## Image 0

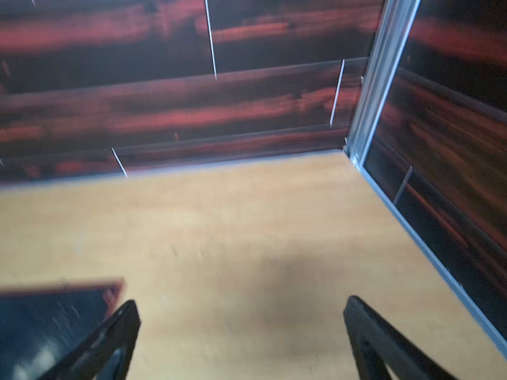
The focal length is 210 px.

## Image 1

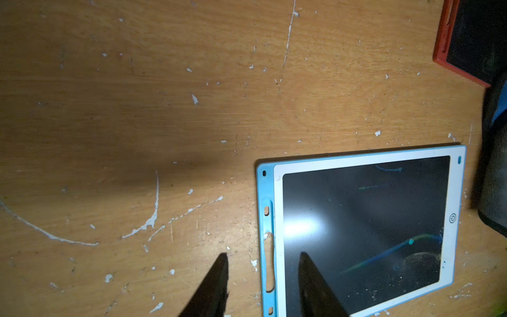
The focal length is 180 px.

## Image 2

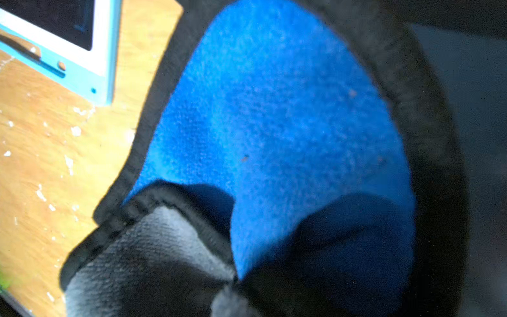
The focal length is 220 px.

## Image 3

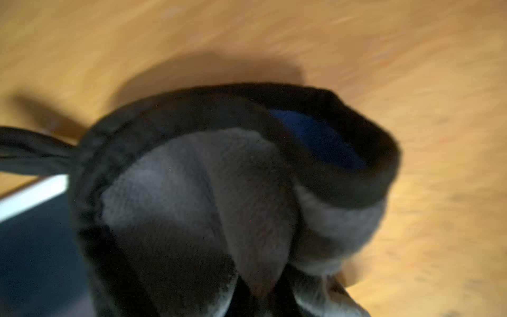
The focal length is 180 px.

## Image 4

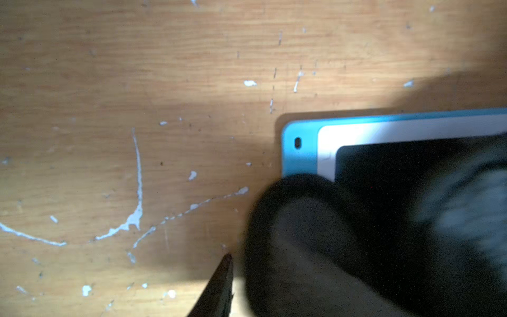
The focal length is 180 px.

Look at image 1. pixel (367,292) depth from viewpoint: 21.5 cm
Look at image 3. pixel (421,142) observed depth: 9.1 cm
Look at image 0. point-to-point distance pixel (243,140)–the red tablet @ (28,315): 41.3 cm
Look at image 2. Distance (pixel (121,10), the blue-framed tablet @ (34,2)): 6.5 cm
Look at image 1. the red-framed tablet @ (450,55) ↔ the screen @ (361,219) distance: 20.9 cm
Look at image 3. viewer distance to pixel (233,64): 7.8 cm
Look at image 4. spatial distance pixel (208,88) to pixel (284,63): 3.4 cm
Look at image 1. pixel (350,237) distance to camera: 19.8 cm
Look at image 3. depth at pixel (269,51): 7.7 cm
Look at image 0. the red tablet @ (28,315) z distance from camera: 22.3 cm
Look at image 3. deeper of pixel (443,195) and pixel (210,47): Pixel (443,195)
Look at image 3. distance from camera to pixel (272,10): 7.3 cm
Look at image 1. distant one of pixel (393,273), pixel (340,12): Pixel (393,273)
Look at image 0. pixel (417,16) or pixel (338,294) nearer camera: Pixel (338,294)
